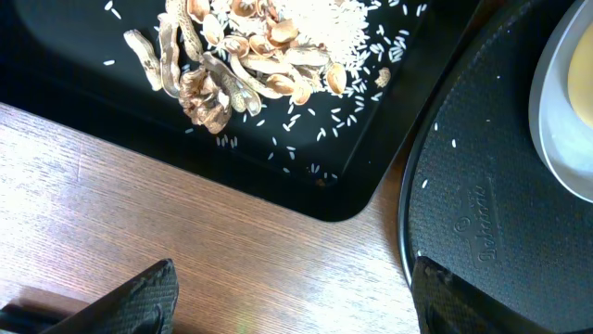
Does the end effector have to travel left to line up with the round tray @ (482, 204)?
No.

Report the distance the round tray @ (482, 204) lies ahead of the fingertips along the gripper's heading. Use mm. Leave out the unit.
135

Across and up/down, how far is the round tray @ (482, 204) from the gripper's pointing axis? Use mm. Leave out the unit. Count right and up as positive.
(151, -61)

